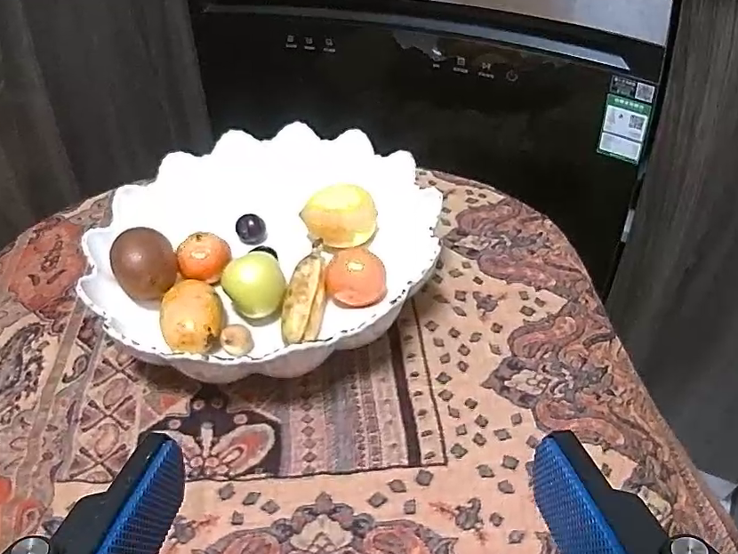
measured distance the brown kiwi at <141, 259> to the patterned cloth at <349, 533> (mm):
249
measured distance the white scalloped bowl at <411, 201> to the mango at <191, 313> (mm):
193
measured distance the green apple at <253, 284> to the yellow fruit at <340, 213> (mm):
96
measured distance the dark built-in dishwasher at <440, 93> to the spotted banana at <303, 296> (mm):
300
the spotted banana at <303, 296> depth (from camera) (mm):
392
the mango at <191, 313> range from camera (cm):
37
